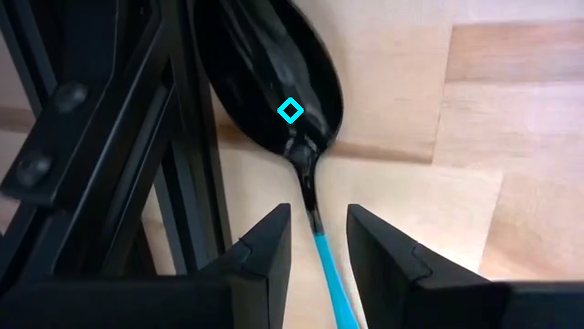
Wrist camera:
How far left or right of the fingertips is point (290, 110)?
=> 1.1 cm to the left
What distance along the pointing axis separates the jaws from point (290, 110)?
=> 0.7 cm
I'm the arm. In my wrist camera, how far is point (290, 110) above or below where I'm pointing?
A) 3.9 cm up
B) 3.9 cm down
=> A
